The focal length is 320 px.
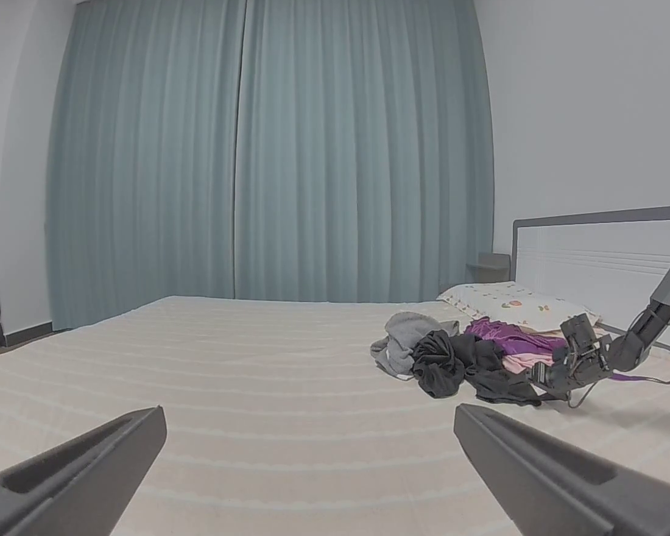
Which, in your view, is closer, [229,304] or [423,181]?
[229,304]

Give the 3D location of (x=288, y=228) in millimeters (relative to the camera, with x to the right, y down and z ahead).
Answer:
(-290, -249, 1943)

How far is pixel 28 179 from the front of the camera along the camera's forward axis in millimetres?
1686

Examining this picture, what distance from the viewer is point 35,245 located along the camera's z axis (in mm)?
1808

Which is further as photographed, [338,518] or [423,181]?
[423,181]

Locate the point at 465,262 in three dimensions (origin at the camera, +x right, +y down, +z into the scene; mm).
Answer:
(864, -35, 2015)

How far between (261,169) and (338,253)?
0.718 metres

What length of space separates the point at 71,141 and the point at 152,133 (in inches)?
30.58

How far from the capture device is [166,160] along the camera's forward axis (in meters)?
1.878

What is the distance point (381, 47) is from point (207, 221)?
1654 mm

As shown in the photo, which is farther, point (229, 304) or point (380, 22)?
point (380, 22)

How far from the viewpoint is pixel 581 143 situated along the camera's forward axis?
111.5cm

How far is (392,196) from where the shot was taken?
1946mm

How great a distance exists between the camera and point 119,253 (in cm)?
193.3

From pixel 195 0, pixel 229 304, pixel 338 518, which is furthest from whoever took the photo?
pixel 195 0

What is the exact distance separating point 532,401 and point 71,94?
10.675 ft

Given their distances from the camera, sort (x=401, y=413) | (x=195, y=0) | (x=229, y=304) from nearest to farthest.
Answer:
1. (x=401, y=413)
2. (x=229, y=304)
3. (x=195, y=0)

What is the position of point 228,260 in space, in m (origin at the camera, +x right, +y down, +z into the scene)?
(-0.683, -0.043, 1.947)

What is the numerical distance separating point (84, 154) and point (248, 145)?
1.329 meters

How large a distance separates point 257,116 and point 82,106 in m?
1.478

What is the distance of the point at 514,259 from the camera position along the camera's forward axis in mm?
1672

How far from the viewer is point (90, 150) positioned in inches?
73.20

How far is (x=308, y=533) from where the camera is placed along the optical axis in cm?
29.6
